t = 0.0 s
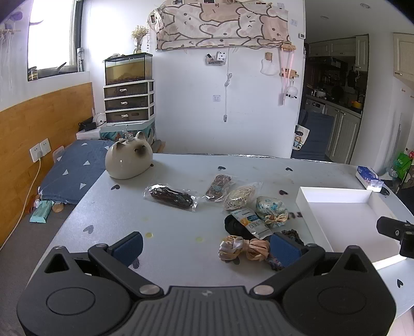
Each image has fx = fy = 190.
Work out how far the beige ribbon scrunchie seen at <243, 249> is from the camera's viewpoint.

35.3 cm

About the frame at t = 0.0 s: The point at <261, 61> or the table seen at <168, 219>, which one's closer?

The table seen at <168, 219>

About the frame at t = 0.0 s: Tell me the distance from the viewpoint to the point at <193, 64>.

119.6 cm

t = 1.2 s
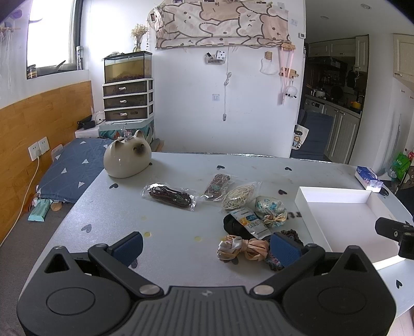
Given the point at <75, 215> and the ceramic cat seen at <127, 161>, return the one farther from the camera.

The ceramic cat seen at <127, 161>

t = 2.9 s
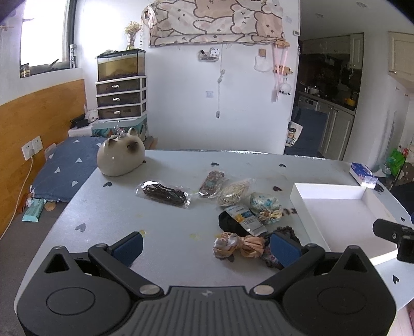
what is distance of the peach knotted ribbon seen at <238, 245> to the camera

35.1 cm

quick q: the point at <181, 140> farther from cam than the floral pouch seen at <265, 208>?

Yes

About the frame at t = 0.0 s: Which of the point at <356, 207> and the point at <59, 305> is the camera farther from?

The point at <356, 207>

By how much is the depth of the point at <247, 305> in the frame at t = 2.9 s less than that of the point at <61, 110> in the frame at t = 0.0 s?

87.8 cm

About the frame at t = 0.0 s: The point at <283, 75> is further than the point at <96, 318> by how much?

114.8 cm

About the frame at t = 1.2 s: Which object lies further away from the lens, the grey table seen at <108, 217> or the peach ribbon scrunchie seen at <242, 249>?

The grey table

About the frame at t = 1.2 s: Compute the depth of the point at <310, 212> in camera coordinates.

40.5 cm

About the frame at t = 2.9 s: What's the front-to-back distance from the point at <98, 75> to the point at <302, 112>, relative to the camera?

43.0 cm

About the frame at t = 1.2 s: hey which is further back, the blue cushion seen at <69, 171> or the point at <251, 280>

The blue cushion seen at <69, 171>

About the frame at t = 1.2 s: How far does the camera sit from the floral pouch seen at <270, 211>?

41.5 cm

